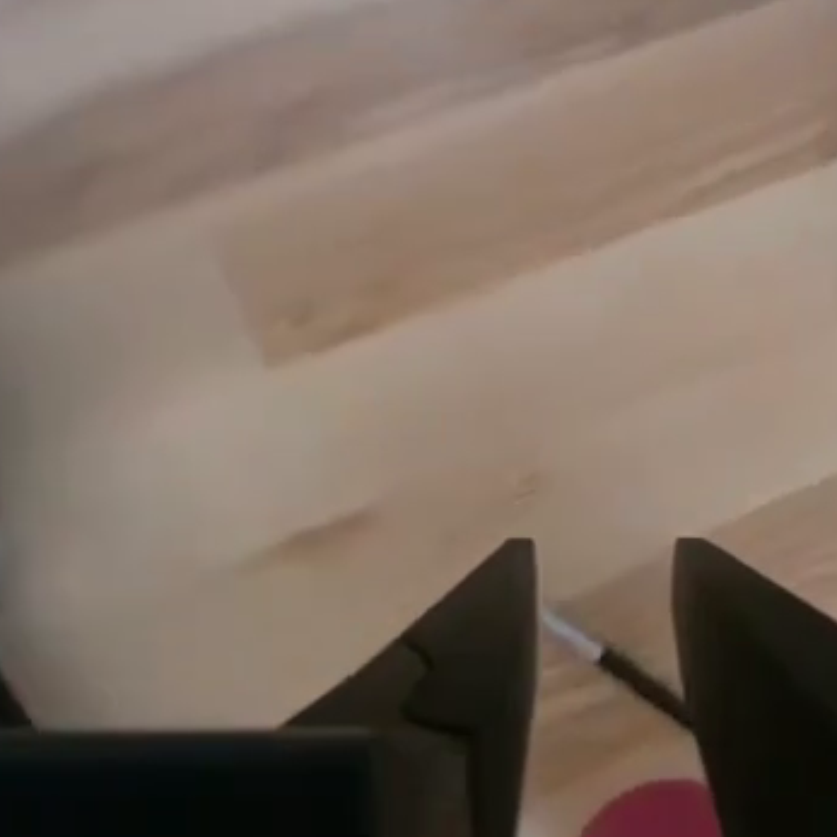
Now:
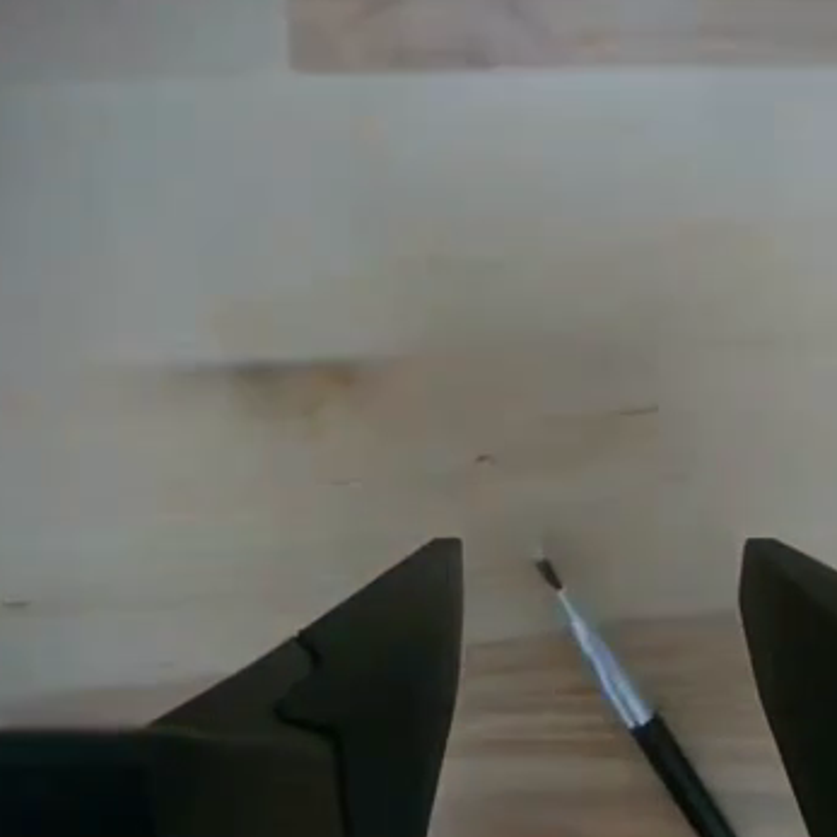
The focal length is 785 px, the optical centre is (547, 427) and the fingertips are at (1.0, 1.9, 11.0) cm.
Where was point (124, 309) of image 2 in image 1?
[220, 528]
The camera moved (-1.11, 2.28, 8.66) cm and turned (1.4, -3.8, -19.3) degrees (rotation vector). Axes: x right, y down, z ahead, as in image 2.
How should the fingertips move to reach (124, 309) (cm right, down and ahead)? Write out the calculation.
In image 1: (220, 528)
Lens distortion: small
With the camera's turn undone = (220, 528) rotated by (-1.4, 3.8, 19.3) degrees = (261, 442)
Parallax in x = 261 - 124 = 137 px
Pixels from centre = 261 - 547 = -286 px
Depth = (focal length * move right - pixels from centre * move ahead) / parallax = (785 * (-1.11) - (-286) * 8.66) / 137 = (-871.35 - (-2476.76)) / 137 = 1605.41 / 137 = 11.7 cm
Right of the camera = (x - centre x) * depth / focal length = (124 - 547) * 11.7 / 785 = -6.3 cm
Down from the camera = (y - centre y) * depth / focal length = (309 - 427) * 11.7 / 785 = -1.8 cm
Offset = (right, down, depth) - fingertips = (-6.3, -1.8, 11.7) - (1.0, 1.9, 11.0) = (-7.3, -3.7, 0.7) cm
Is that point where the fingertips would close? no
